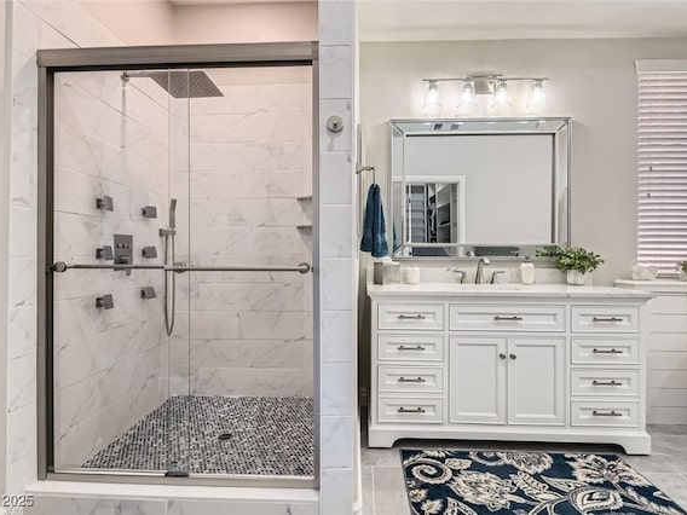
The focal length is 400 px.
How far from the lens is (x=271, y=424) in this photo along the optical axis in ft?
6.70

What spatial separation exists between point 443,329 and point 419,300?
0.69ft

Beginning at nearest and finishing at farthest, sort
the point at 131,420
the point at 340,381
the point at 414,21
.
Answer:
the point at 340,381, the point at 131,420, the point at 414,21

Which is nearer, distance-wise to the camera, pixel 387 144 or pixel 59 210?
pixel 59 210

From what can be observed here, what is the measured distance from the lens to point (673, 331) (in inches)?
99.1

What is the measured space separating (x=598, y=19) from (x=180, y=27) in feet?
9.21

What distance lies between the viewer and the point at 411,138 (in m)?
2.76

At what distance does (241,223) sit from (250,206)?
0.10m

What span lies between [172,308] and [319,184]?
3.63 ft

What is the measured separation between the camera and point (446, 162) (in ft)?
8.99

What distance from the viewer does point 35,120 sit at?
5.46ft

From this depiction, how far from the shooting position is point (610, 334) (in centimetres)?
216

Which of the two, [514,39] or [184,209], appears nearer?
[184,209]

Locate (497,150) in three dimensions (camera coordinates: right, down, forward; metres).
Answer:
(1.06, -0.74, 2.72)

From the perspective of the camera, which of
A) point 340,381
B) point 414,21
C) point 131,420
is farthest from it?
point 414,21

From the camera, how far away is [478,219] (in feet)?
8.97

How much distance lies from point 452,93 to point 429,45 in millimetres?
369

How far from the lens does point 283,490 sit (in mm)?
1570

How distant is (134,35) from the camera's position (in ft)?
7.88

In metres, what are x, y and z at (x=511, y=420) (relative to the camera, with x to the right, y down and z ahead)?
(0.94, 0.91, 2.20)

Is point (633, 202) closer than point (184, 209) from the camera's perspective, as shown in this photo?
No

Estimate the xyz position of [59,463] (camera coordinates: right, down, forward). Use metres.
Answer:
(-1.19, 0.87, 1.70)

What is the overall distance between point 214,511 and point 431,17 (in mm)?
2884
